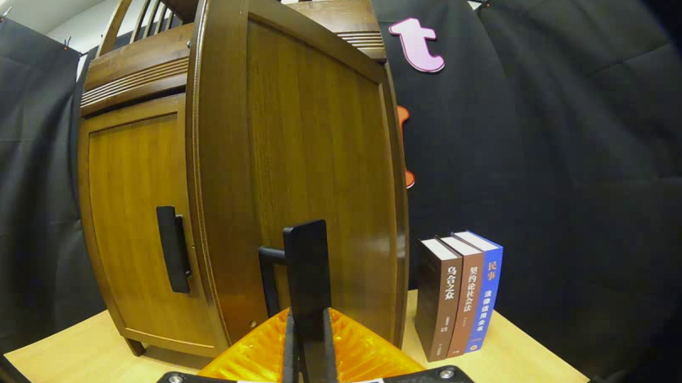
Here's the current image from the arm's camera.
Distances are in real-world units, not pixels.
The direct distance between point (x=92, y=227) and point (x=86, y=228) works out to 1.9 centimeters.
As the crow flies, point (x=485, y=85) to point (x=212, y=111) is 115.0 centimeters.
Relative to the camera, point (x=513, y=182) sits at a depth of 94.5 centimeters.
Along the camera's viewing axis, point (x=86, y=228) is 32.6 centimeters out.
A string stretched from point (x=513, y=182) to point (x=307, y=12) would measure 100.7 centimeters.
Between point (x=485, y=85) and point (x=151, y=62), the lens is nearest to point (x=151, y=62).
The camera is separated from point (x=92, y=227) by 32.8 centimeters.
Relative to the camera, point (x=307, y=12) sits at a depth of 34.4 centimeters.
